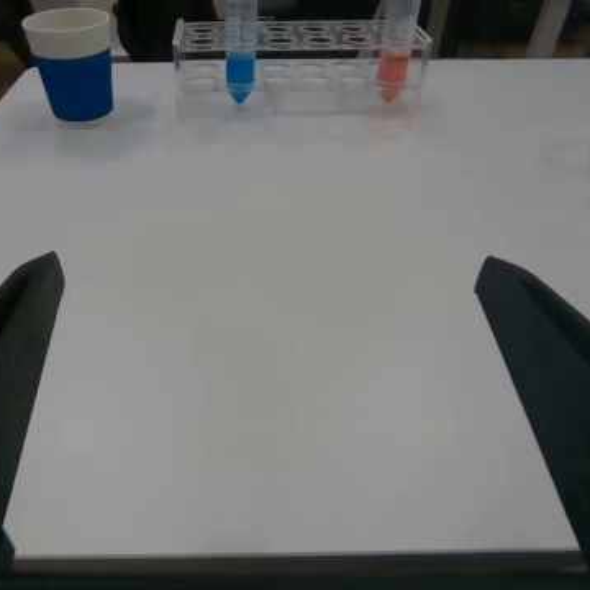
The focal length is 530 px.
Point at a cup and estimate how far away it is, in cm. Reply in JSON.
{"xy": [68, 31], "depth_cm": 44.1}
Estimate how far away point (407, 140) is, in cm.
48.4
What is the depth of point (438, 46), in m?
2.688
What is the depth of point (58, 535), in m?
0.218
